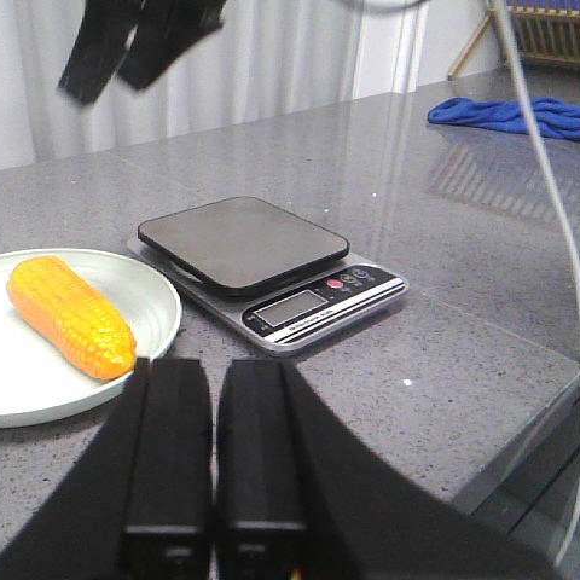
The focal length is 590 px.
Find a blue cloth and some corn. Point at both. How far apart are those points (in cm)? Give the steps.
Blue cloth: pixel (561, 120), depth ≈ 89.2 cm
Corn: pixel (64, 308), depth ≈ 38.8 cm
Difference in the image plane ≈ 66.0 cm
Depth difference = 89.2 - 38.8 = 50.4 cm
Straight-line distance = √(difference in the image plane² + depth difference²) = √(66.0² + 50.4²) = 83.0 cm
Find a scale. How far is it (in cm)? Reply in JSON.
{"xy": [273, 274], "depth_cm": 43.5}
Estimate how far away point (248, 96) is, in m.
0.945
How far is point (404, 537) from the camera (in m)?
0.064
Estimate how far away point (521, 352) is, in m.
0.407
